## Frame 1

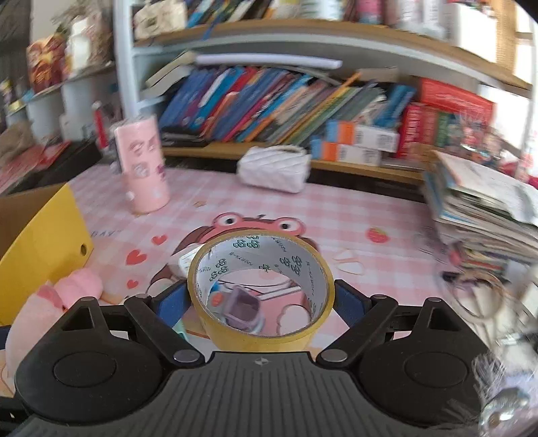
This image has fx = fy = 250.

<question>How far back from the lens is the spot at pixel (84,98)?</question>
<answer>69.3 cm from the camera.</answer>
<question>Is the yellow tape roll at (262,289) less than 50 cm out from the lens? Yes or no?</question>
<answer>yes</answer>
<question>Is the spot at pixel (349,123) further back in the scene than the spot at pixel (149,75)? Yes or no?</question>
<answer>no</answer>
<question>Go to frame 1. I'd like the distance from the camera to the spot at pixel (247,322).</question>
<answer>Maybe 20.7 cm.</answer>
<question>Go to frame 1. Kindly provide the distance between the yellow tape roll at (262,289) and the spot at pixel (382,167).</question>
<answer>I'd say 36.9 cm.</answer>
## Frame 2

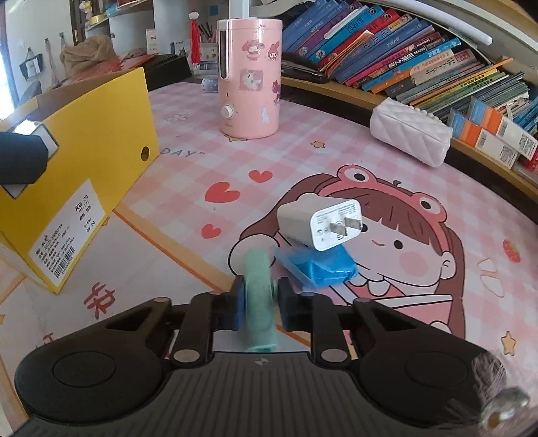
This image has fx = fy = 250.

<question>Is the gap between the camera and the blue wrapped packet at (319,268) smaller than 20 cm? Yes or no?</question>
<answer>yes</answer>
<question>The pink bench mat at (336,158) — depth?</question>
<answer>29.4 cm, roughly.</answer>
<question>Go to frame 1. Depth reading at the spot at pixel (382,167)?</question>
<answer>47.1 cm.</answer>
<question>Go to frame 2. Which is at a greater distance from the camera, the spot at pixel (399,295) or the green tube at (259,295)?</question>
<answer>That's the spot at pixel (399,295).</answer>
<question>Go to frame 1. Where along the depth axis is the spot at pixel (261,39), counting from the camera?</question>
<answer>45.8 cm from the camera.</answer>
